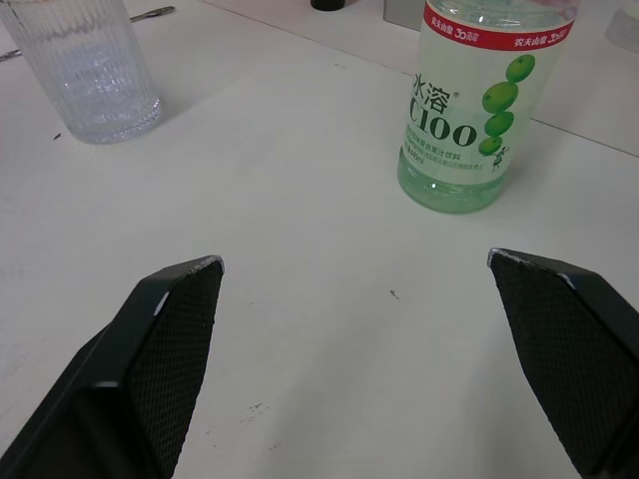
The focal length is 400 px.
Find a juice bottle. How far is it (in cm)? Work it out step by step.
Pixel: (474, 120)
Opposite edges: (412, 90), (532, 110)
Apparent size = sqrt((532 - 412)^2 + (110 - 90)^2) = 122 px
Actual size ≈ 5.7 cm
Depth = focal length * actual size / apparent size = 400 * 5.7 / 122 = 18.7 cm
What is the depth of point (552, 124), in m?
0.273
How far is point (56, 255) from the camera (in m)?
0.207
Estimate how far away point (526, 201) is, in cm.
22.6
